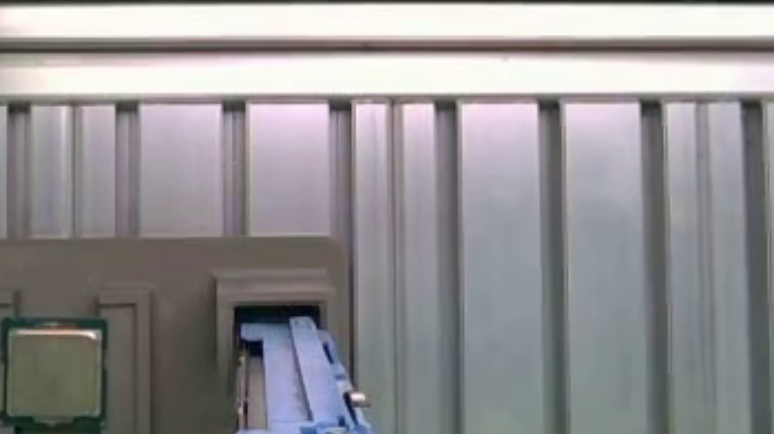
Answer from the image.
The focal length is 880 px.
Operator: Grasp planning: width of the small square chip at column 51, row 357?
Robot: 3.6 cm
Operator: Depth estimate for the small square chip at column 51, row 357, please.
Robot: 29.8 cm
